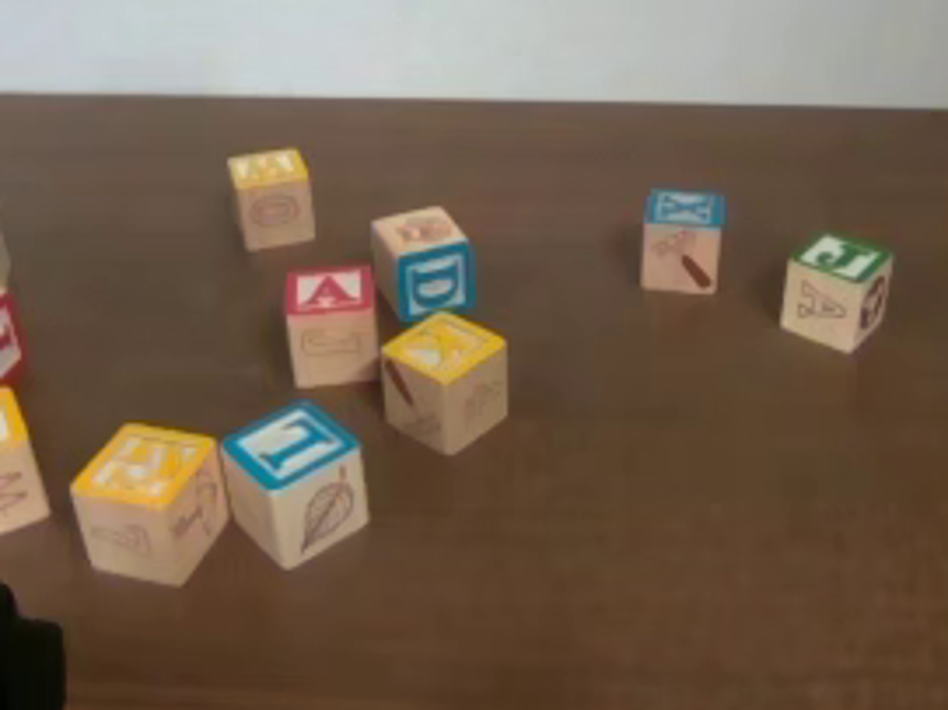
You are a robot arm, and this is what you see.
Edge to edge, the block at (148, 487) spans 4.3 centimeters.
